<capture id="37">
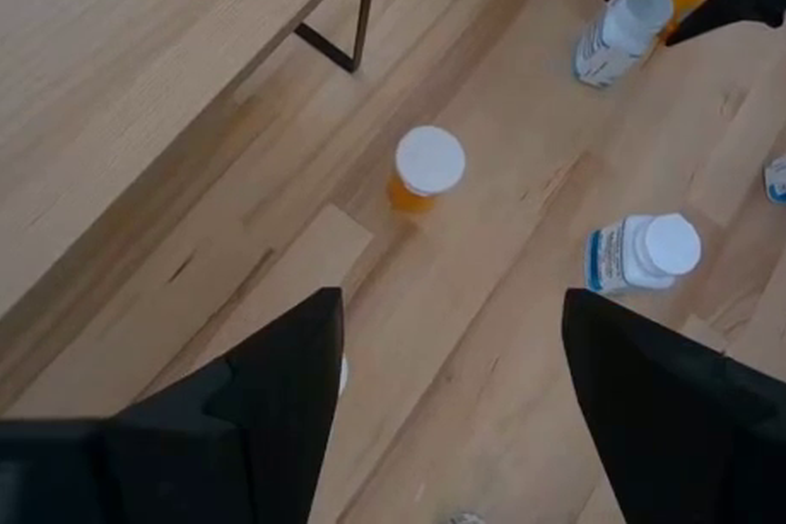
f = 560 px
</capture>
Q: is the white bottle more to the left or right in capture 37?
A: Right.
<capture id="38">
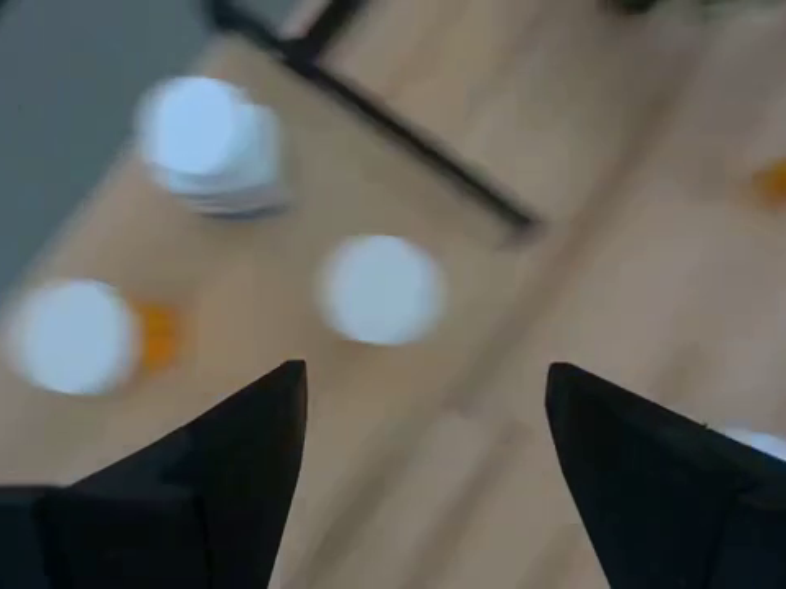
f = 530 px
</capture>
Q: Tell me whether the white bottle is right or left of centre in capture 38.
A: Left.
